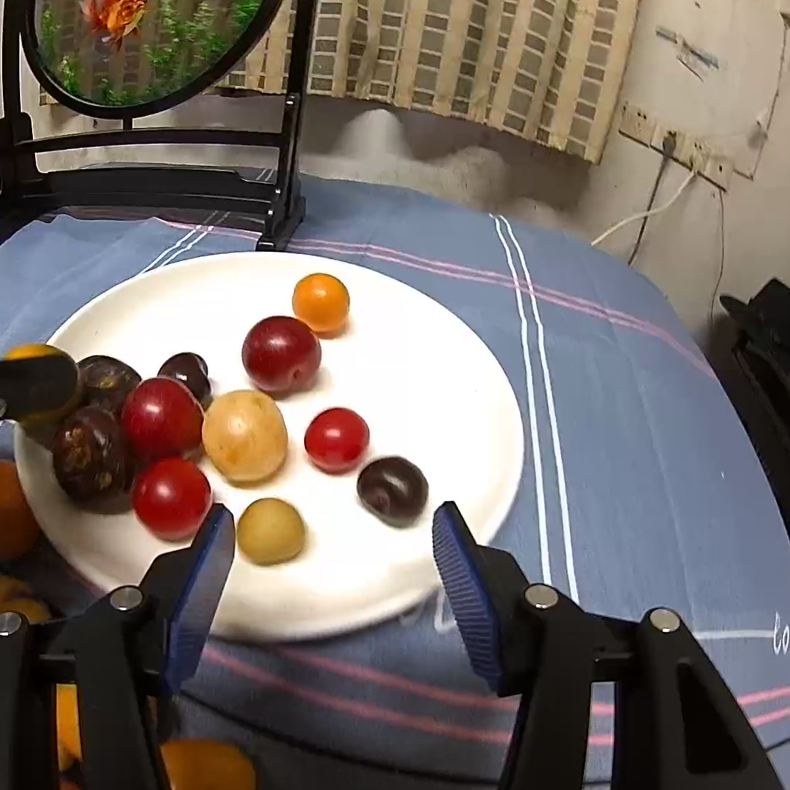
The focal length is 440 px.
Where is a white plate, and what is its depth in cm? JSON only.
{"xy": [435, 400], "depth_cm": 24.3}
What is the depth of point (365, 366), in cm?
26.5
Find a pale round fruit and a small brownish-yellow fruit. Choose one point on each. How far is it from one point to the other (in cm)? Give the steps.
Pale round fruit: pixel (244, 428), depth: about 17.8 cm
Small brownish-yellow fruit: pixel (228, 771), depth: about 9.3 cm
Offset across the image: about 9.9 cm
Depth offset = 17.8 - 9.3 = 8.5 cm
Distance = sqrt(offset across the image^2 + depth offset^2) = sqrt(9.9^2 + 8.5^2) = 13.0 cm
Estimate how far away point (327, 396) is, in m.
0.242
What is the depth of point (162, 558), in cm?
9.1
